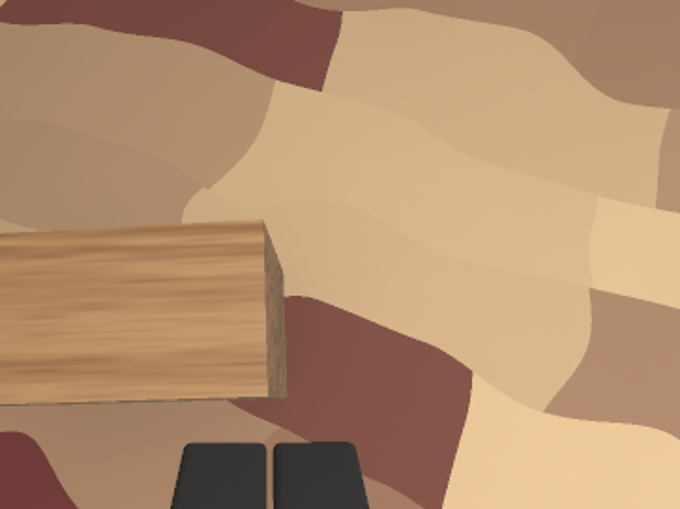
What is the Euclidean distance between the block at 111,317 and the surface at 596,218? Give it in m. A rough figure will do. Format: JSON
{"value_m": 0.16}
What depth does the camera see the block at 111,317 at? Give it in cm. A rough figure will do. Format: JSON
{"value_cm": 15}
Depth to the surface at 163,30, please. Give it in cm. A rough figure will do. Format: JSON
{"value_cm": 24}
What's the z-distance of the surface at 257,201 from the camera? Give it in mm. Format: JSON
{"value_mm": 222}
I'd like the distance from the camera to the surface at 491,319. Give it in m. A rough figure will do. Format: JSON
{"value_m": 0.21}
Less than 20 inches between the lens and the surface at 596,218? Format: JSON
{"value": true}
